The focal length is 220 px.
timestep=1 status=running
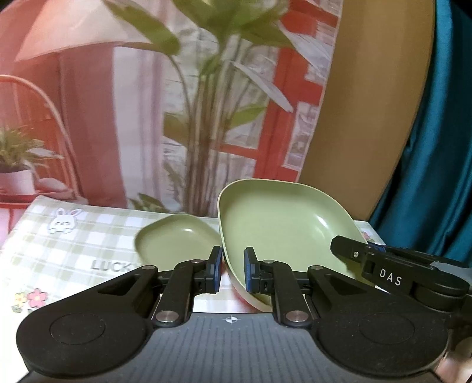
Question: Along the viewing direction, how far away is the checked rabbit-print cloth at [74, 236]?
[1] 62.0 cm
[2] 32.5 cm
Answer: 2

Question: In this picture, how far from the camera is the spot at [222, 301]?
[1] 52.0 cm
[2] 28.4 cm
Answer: 2

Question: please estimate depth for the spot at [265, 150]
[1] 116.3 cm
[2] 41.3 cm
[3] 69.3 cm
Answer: 2

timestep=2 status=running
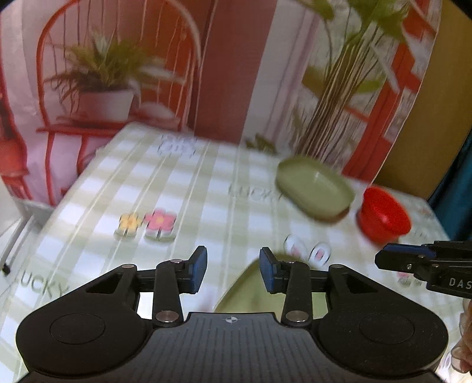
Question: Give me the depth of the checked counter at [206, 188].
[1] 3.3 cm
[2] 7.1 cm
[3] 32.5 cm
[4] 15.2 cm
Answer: 3

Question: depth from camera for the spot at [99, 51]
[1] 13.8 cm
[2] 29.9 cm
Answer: 2

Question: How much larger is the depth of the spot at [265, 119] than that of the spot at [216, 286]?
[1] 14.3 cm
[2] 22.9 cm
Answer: 2

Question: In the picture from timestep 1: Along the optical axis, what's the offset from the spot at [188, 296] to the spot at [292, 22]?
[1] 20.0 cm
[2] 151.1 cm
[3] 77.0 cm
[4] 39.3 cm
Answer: 1

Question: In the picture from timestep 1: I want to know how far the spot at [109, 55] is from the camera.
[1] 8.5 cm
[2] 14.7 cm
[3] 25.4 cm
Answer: 3

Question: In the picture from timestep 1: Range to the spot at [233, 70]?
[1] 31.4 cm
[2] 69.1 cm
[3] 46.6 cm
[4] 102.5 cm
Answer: 1

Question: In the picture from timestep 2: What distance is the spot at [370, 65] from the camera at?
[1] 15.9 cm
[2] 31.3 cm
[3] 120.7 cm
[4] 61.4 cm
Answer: 2

